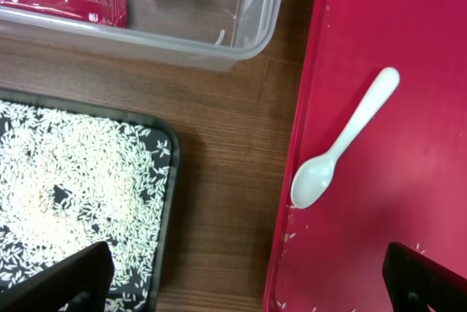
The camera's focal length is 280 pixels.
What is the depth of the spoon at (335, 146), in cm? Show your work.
Physical span ≈ 16.0 cm
Edges: (293, 203), (394, 68)
Apparent span = √((394 − 293)² + (203 − 68)²) = 169 px
Depth = focal length × physical span / apparent span = 280 × 16.0 / 169 = 26.5 cm
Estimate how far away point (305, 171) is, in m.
0.259
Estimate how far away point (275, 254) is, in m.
0.268
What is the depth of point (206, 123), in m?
0.247
